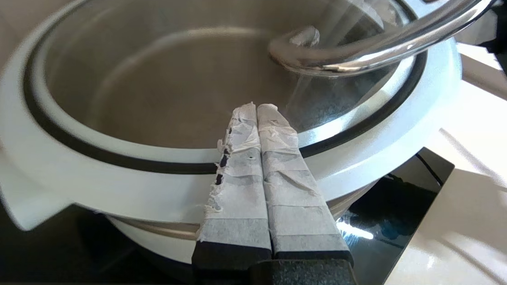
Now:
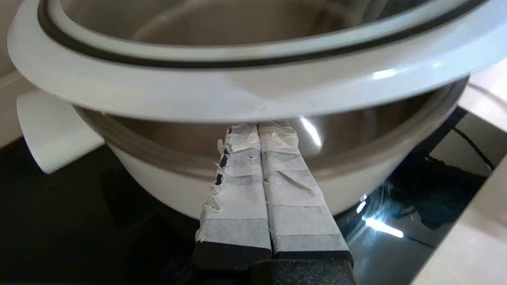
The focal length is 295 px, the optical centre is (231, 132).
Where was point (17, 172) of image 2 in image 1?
out of view
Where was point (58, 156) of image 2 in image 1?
[39, 215]
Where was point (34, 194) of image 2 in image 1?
[11, 243]
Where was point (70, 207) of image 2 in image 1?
[50, 254]
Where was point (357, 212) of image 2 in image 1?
hidden
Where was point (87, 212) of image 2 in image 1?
[67, 259]
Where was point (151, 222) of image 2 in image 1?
[131, 264]
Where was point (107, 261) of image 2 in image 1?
out of view
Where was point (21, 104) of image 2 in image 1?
out of view
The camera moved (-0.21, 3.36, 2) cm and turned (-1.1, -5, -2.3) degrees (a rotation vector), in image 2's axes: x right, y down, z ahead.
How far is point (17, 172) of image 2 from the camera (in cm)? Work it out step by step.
Match in image 1: out of view, so can't triangulate
Depth by eye ≈ 29.6 cm
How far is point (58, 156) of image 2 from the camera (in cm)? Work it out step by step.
Match in image 1: (39, 215)
Lens distortion: small
With the camera's turn undone = (39, 215) rotated by (1.1, 5, 2.3) degrees = (72, 198)
Shift in y = 198 - 156 = 42 px
Pixels from centre = 198 - 132 = 66 px
Depth = (focal length × move down - pixels from centre × move ahead) / shift = (295 × 3.36 - 66 × 2) / 42 = (991.2 - 132) / 42 = 859.2 / 42 = 20.5 cm
